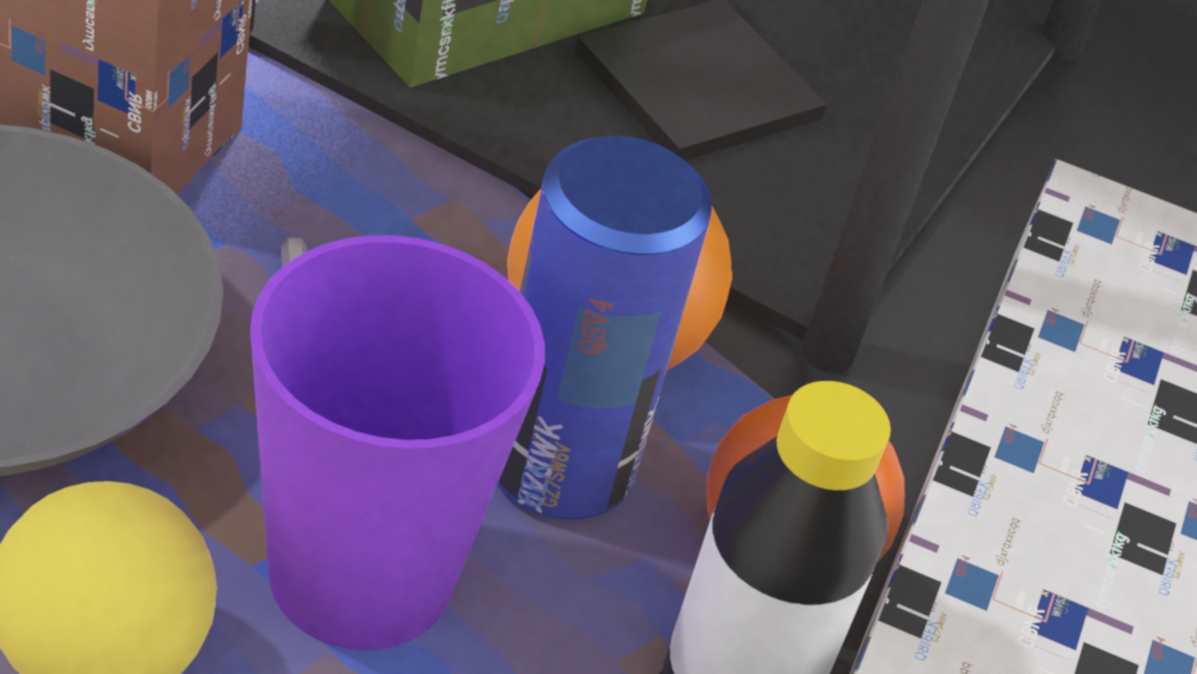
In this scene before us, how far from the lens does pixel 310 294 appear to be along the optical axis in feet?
2.17

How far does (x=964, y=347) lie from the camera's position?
844 millimetres

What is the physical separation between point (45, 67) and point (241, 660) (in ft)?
0.78

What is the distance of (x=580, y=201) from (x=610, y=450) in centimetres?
10.0

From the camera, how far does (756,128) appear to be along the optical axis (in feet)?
2.93

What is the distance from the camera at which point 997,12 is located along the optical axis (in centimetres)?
99.6

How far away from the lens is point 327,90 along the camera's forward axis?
883 millimetres

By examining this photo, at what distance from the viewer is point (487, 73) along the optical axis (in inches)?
35.38

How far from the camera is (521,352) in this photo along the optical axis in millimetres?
655

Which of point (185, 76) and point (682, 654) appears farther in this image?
point (185, 76)

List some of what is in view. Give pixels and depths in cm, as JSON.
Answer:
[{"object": "can", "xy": [603, 317], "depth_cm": 67.3}, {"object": "cup", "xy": [391, 375], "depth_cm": 69.6}]

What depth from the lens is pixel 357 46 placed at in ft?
2.94

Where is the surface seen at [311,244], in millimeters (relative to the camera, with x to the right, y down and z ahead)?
(-108, -35, 819)

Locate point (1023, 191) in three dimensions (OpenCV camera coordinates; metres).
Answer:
(0.179, -0.062, 0.919)

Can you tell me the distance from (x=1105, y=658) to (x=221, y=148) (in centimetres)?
38.9

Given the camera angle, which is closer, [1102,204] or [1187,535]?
[1187,535]

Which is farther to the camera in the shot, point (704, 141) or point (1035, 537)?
point (704, 141)

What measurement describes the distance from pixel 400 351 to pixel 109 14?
169 mm
